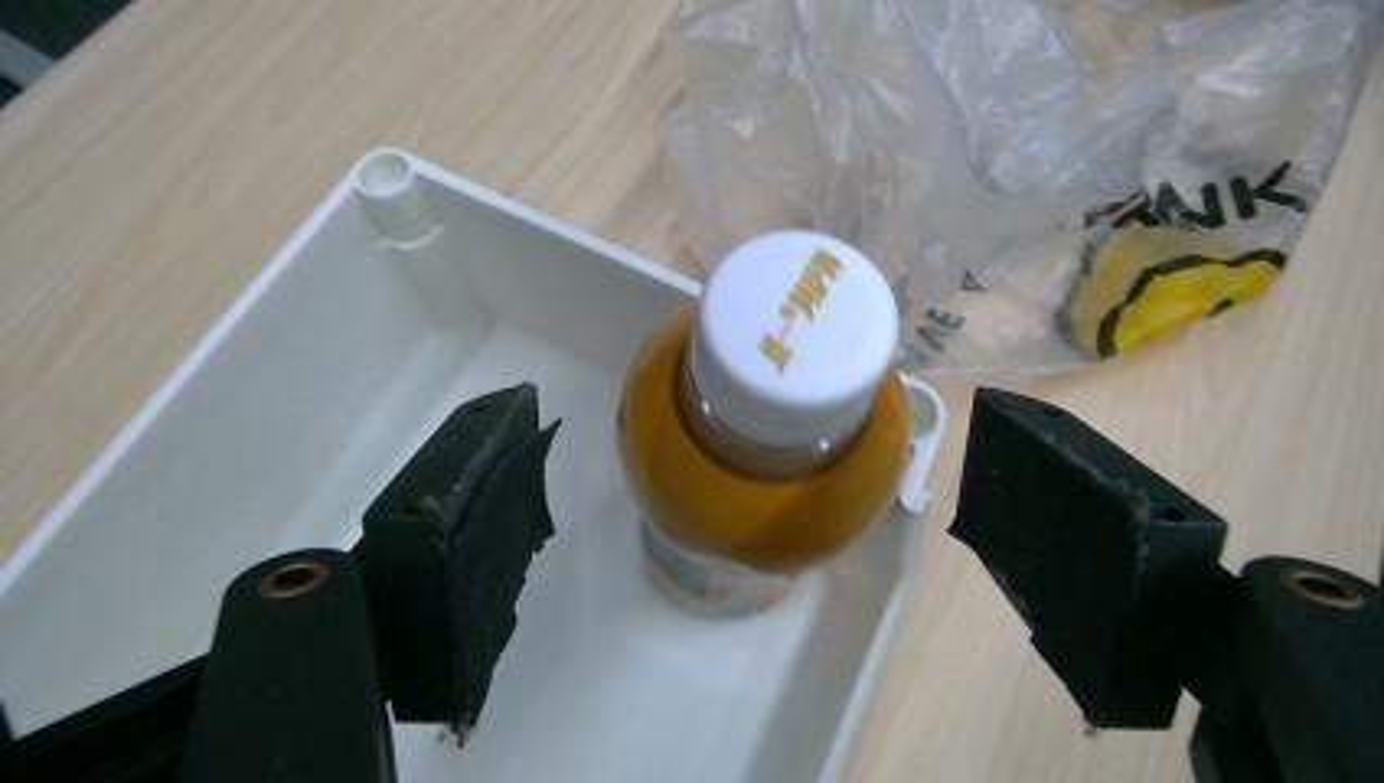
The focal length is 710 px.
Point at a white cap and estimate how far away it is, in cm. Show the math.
Pixel: (794, 337)
Edge pixels: (771, 446), (817, 236)
Span in the image = sqrt((817 - 771)**2 + (446 - 236)**2) = 215 px
Real span ~ 3.3 cm
Depth = focal length * real span / span in the image = 710 * 3.3 / 215 = 10.9 cm
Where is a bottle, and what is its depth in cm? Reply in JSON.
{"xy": [765, 399], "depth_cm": 10.0}
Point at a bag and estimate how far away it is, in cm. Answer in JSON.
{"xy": [1065, 154], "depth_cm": 24.6}
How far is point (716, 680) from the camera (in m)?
0.239
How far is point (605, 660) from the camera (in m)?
0.241
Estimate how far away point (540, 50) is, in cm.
34.7
